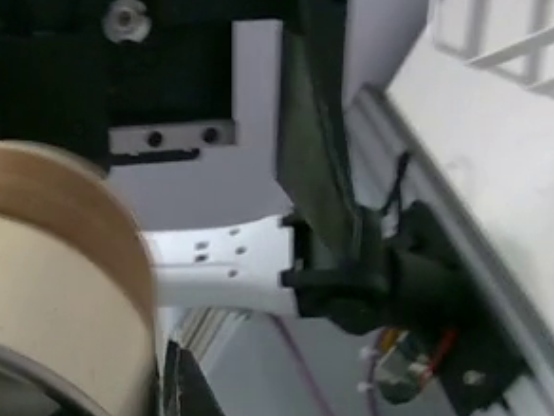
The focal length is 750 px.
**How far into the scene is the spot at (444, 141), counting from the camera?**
68.9 cm

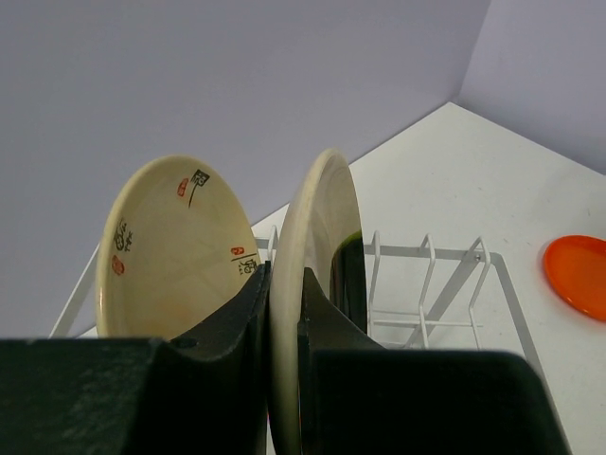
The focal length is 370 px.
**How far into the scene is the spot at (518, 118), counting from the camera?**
81.7 cm

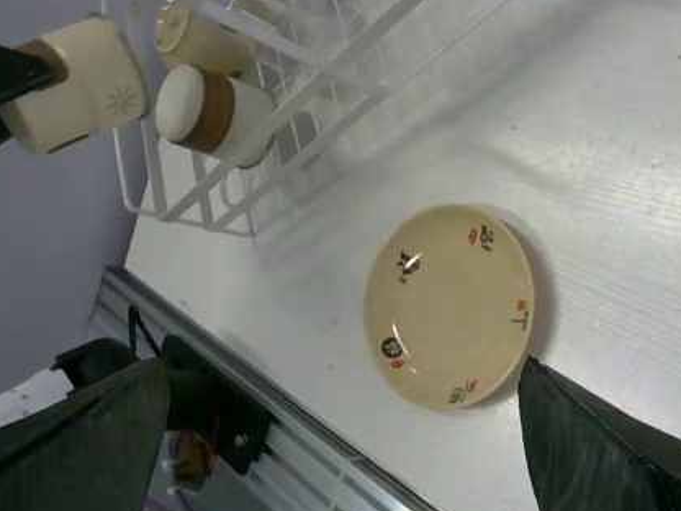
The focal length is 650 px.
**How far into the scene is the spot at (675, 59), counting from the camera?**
39.7 cm

